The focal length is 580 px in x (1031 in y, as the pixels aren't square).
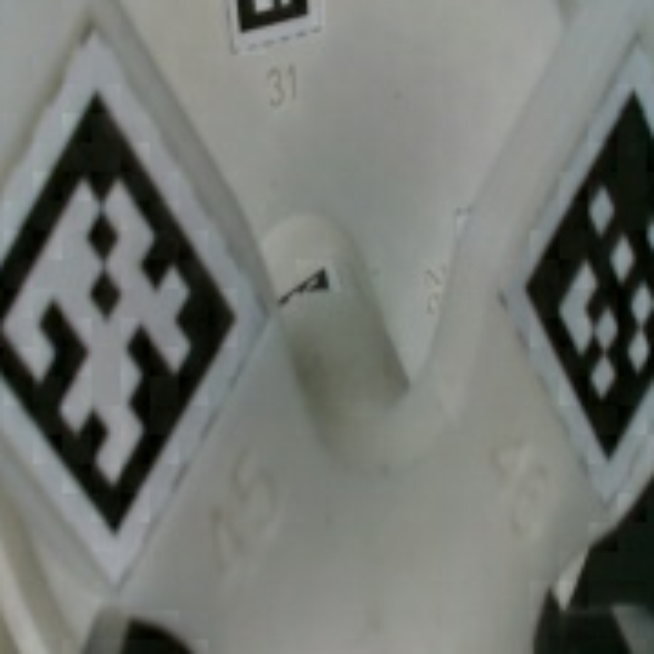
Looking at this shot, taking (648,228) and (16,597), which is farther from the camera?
(16,597)

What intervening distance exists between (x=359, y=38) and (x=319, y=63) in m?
0.013

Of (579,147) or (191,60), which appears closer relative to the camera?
(579,147)

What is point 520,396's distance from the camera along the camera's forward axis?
6.9cm

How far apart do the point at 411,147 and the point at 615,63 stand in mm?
120

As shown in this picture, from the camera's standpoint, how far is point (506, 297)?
66 mm

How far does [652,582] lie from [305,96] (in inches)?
6.58

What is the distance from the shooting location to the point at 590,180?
0.212 ft

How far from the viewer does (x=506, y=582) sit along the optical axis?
2.86 inches

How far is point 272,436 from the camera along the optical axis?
6.6cm

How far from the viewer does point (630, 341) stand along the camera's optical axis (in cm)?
6.9

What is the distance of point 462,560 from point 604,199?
1.15 inches

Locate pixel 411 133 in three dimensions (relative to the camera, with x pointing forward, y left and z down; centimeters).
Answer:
(18.1, -2.6, -3.4)

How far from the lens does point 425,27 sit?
0.176 m

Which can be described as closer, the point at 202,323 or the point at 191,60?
the point at 202,323

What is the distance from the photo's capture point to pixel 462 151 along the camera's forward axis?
18.3cm

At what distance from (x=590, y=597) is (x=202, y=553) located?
193 mm

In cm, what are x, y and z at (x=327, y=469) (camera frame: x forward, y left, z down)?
(6.8, 0.0, 1.0)

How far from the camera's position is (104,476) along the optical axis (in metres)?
0.062

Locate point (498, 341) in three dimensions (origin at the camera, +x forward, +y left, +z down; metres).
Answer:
(0.067, -0.020, 0.001)
